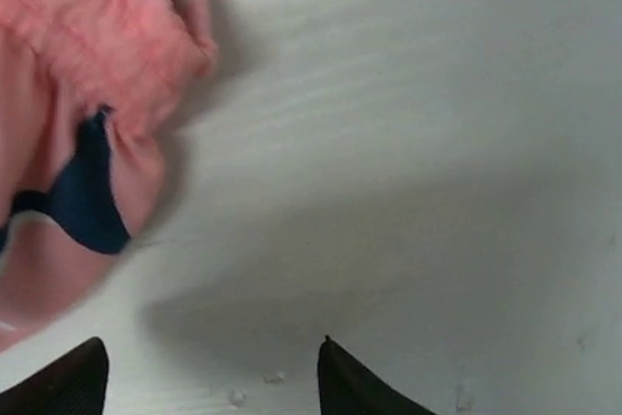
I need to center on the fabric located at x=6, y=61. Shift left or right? left
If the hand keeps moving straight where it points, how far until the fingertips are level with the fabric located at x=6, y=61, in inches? 0.9
